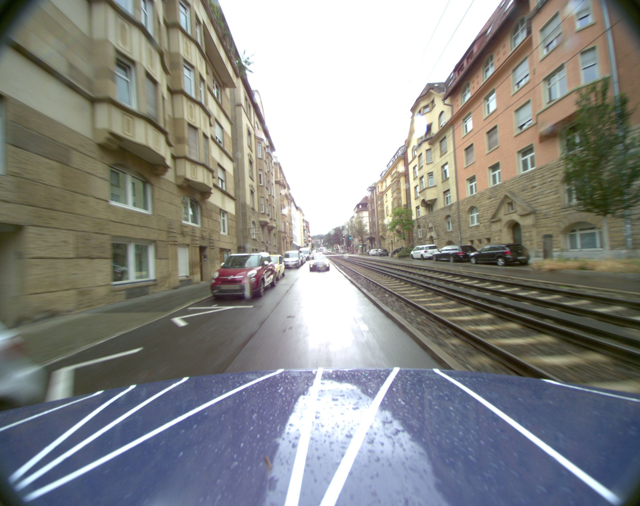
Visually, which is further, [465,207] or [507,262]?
[465,207]

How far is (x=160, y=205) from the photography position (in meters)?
9.74

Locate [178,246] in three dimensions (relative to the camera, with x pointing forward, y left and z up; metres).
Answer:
(10.96, 6.98, 0.43)

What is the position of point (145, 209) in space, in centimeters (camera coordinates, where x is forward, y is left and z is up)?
(949, 744, 193)

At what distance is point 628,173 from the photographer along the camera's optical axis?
949 cm

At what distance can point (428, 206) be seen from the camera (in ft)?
108

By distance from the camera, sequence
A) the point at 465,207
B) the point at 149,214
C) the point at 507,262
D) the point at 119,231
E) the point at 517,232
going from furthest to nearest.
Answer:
the point at 465,207
the point at 517,232
the point at 507,262
the point at 149,214
the point at 119,231

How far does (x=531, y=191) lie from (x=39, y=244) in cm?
2585

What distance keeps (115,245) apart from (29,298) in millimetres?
2824

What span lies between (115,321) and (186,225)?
23.5ft

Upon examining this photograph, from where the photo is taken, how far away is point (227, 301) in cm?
733

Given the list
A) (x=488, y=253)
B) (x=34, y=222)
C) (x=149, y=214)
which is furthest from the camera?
(x=488, y=253)

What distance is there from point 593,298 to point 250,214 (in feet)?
73.8

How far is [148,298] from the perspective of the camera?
878cm

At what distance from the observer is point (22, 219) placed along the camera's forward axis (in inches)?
203

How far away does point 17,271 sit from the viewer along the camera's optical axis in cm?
517

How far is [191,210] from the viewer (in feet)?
43.2

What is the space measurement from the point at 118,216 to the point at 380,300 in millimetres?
9243

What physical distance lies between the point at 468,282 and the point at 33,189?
14.6m

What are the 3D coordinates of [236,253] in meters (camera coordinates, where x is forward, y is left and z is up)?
(18.04, 6.82, 0.17)

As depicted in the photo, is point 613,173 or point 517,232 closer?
point 613,173

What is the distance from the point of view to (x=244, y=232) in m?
21.5

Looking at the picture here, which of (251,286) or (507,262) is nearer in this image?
(251,286)
